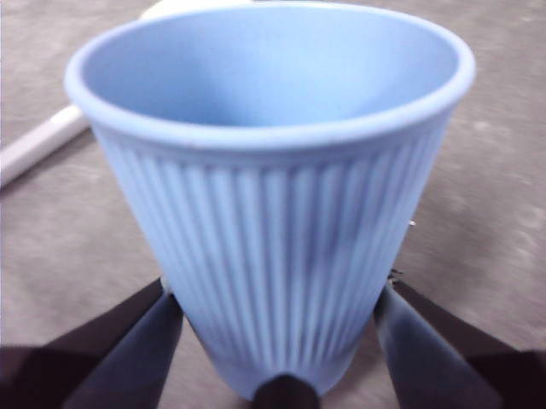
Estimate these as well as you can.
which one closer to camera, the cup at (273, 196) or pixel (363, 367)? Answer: the cup at (273, 196)
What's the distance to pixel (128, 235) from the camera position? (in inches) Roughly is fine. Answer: ~8 inches
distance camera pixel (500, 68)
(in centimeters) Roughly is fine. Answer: ~27 centimeters
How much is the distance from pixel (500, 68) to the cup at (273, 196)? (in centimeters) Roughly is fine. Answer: ~28 centimeters
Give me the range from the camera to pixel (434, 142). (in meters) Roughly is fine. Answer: ~0.06 meters
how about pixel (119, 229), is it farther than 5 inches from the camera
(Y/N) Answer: Y
